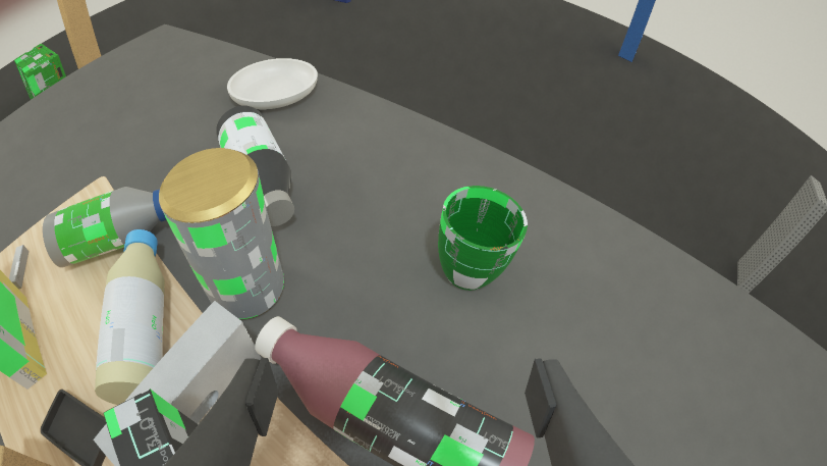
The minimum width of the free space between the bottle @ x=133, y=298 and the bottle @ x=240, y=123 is 8.5 cm.
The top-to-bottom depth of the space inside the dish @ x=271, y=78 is 2.0 cm.
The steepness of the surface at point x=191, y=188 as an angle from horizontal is 0 degrees.
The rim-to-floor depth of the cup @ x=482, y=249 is 6.8 cm.
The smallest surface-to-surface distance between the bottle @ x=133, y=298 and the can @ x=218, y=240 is 3.4 cm.
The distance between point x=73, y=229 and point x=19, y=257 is 11.1 cm.
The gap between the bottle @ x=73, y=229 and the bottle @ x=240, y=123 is 6.2 cm.
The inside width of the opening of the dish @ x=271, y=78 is 11.4 cm.
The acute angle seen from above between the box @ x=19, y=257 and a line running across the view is 66 degrees.
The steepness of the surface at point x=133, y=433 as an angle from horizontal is 0 degrees.
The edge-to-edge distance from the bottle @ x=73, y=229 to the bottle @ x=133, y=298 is 0.7 cm.
